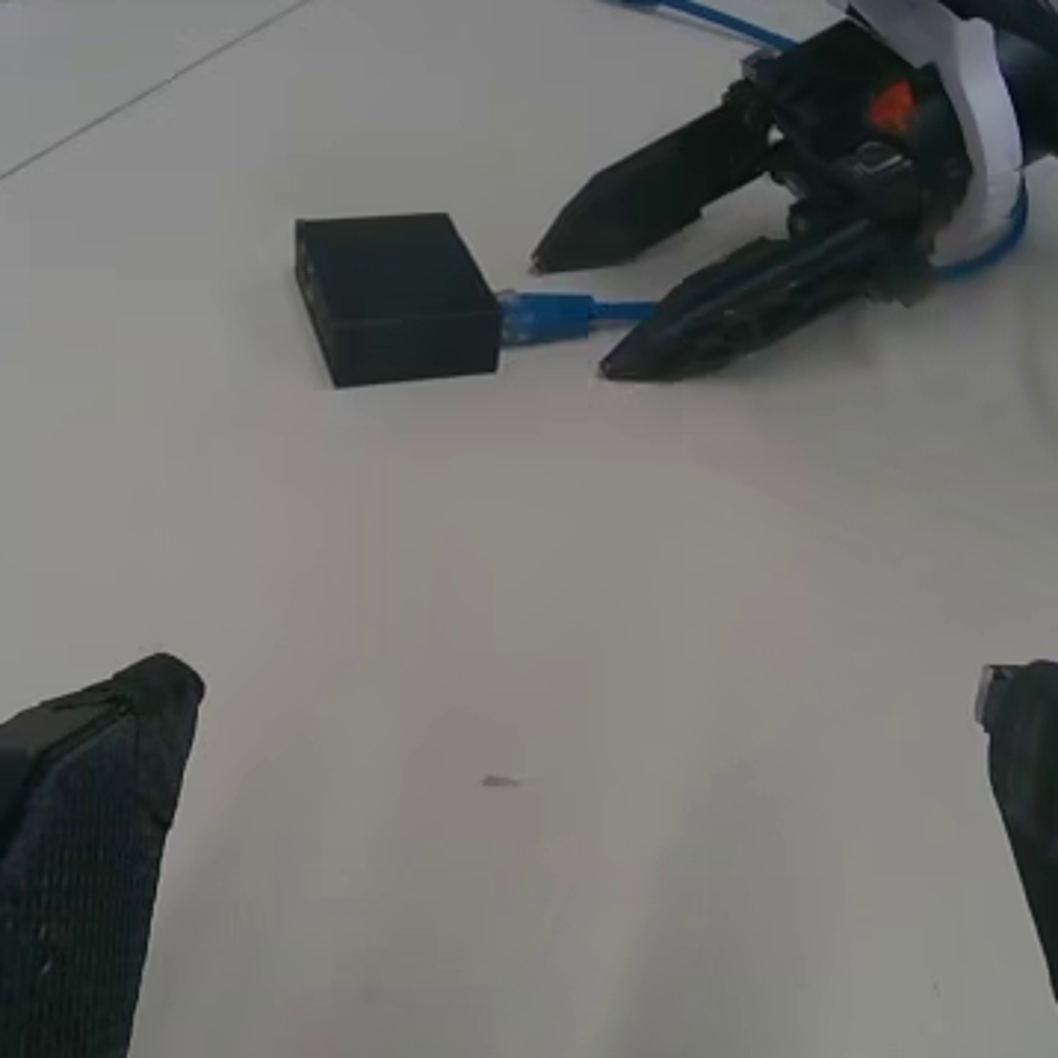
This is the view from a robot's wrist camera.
The real-world width of the small black box is close to 47 mm.
